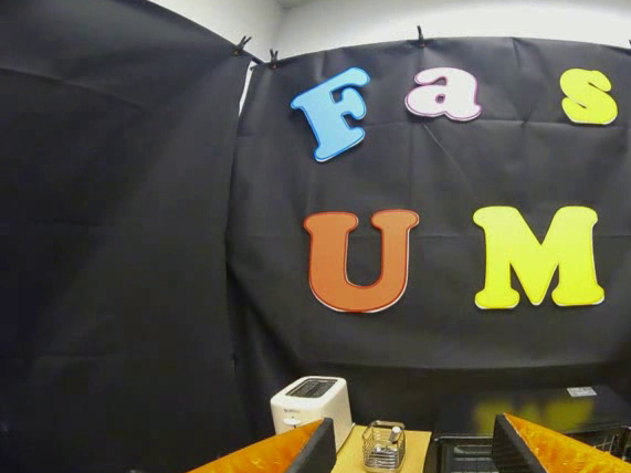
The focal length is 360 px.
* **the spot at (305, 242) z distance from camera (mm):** 983
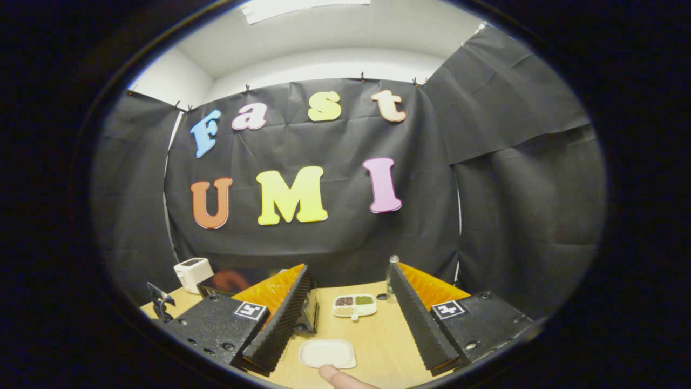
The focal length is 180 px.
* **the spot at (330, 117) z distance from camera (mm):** 948
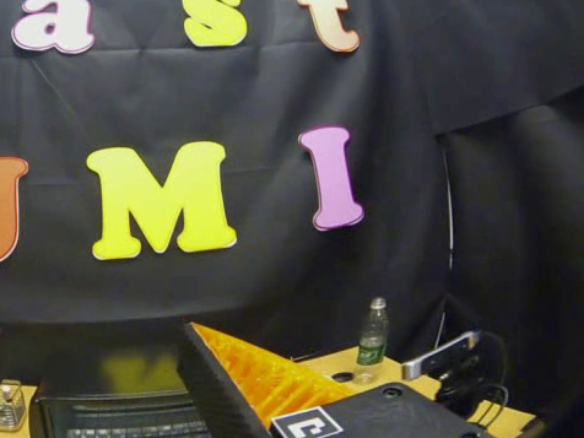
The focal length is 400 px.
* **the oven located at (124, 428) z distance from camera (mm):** 518
